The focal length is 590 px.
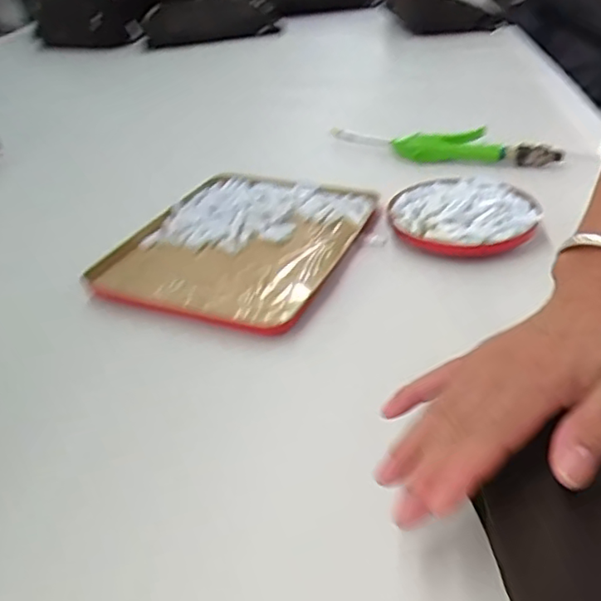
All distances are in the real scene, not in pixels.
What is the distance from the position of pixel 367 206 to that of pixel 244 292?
0.181m

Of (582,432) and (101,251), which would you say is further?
(101,251)

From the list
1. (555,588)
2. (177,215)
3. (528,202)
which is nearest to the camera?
(555,588)

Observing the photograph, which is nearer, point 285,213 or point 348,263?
point 348,263

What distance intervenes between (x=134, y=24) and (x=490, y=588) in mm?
1659

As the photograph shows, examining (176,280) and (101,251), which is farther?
(101,251)

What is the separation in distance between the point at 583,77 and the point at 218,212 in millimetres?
1180

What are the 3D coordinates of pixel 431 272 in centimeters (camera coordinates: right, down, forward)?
(11.1, -2.4, 50.1)

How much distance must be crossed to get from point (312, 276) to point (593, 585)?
0.331 meters

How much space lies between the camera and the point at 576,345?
0.276 metres

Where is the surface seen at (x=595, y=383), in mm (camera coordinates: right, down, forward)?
(133, 37, 266)

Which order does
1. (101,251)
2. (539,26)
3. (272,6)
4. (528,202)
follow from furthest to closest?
(101,251) > (272,6) > (539,26) > (528,202)

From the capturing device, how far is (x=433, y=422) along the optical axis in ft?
0.946

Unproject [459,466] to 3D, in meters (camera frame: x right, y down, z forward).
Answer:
(0.069, 0.071, 0.255)

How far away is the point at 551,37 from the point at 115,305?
4.158ft

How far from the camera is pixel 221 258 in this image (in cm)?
55.1

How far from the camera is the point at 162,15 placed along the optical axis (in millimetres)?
1533

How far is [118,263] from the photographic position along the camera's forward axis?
53.7 centimetres

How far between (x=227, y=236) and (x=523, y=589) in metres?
0.415

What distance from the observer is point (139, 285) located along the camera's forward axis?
511 millimetres

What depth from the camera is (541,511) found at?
0.259 metres

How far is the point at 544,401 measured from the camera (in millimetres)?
262

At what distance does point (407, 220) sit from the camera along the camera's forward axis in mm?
544
